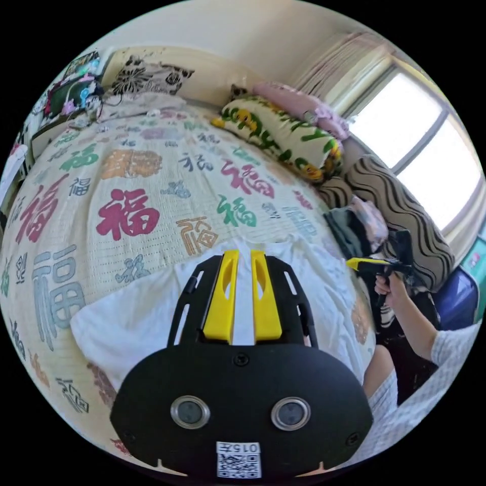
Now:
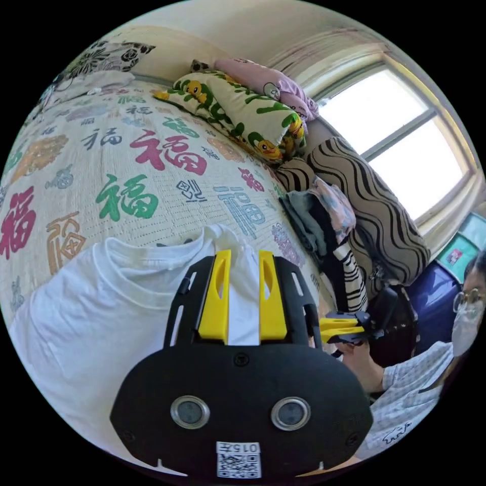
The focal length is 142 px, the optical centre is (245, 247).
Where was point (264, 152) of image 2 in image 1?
[308, 173]
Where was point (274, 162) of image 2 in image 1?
[316, 181]
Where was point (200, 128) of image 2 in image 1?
[257, 156]
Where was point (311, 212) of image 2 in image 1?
[350, 225]
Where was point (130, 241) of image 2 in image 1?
[247, 240]
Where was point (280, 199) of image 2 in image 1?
[325, 215]
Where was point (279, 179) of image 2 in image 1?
[322, 197]
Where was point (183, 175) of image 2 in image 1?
[263, 199]
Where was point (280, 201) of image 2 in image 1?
[325, 217]
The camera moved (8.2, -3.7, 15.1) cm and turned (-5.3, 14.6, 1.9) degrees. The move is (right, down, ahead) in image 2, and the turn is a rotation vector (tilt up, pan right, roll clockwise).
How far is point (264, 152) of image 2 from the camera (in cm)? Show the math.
Same point in image 1: (308, 173)
Lens distortion: too large to triangulate
Depth by eye ~ 68.2 cm
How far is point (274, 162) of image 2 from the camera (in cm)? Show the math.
Same point in image 1: (316, 181)
Lens distortion: too large to triangulate
Depth by eye ~ 81.2 cm
